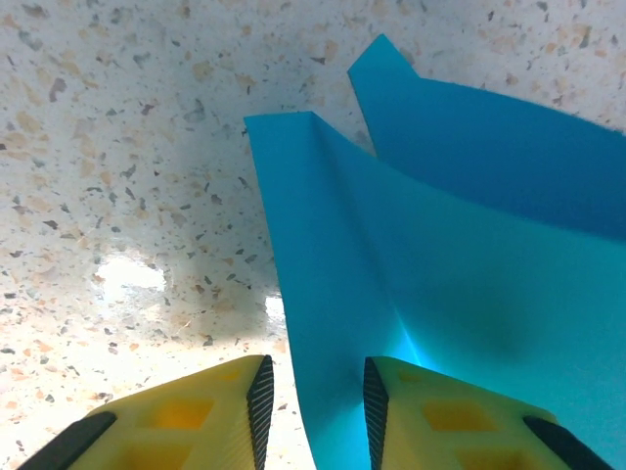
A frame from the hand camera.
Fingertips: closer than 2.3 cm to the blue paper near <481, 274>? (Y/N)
N

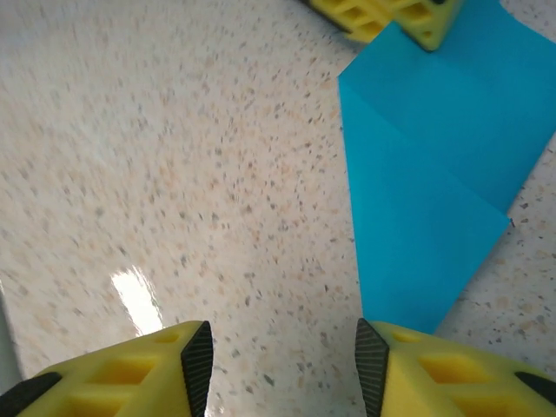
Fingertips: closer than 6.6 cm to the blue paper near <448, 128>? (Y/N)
N

